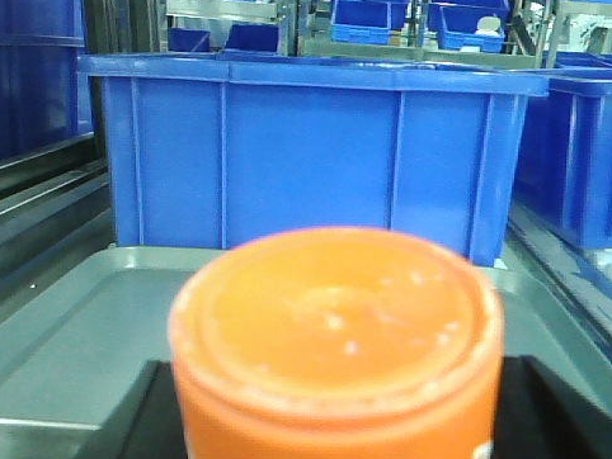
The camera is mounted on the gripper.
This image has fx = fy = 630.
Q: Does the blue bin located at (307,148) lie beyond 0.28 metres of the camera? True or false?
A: True
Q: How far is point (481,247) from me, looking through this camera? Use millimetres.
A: 509 millimetres
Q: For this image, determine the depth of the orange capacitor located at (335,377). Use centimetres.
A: 7.2 centimetres
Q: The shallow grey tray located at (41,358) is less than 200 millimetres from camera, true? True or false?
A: False
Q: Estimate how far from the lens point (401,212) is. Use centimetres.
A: 50.5 centimetres
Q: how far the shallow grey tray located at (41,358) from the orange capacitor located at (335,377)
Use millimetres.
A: 348 millimetres
